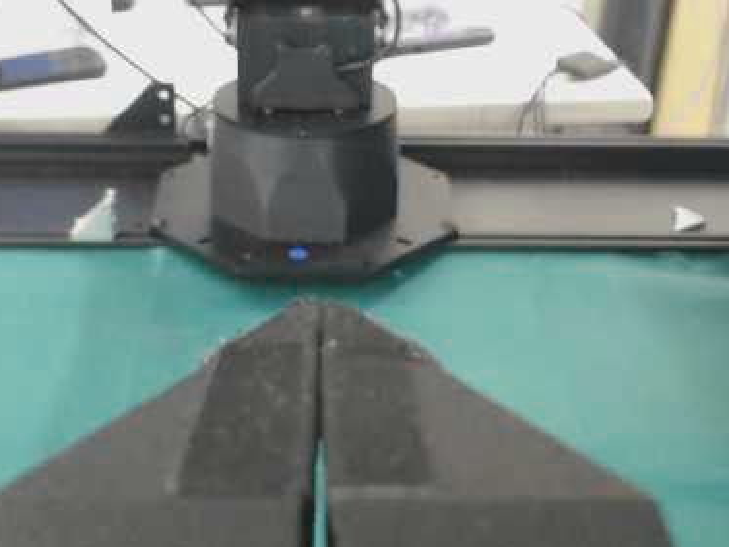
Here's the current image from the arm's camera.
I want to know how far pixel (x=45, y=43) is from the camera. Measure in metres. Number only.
1.143
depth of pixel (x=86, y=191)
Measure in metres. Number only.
0.885
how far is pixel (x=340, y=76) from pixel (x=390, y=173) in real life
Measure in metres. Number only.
0.081
